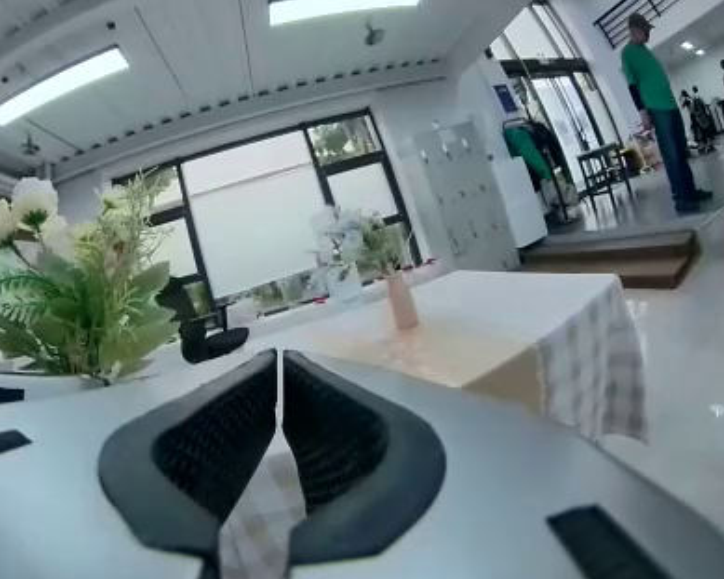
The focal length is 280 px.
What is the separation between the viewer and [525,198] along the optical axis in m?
3.21

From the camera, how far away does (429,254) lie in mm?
3559

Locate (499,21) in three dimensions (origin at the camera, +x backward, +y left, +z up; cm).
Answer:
(-220.1, -174.9, 271.7)

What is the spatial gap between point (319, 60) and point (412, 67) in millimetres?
1459

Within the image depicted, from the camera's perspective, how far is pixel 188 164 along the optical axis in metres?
2.75

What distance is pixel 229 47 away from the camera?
1612 millimetres

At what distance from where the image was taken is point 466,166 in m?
2.97

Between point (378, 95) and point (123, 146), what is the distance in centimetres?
326.1

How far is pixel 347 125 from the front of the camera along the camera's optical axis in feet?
10.70

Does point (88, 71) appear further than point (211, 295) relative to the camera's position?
No

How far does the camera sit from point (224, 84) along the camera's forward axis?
206.8 centimetres

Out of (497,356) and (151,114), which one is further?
(151,114)

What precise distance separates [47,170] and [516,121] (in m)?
6.33

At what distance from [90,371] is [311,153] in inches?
139.35

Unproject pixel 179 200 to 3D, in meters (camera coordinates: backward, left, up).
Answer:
(-2.759, 2.160, 1.008)

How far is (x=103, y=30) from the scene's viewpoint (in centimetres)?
81.6

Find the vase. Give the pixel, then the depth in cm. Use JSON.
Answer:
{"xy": [404, 296], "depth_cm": 70.0}
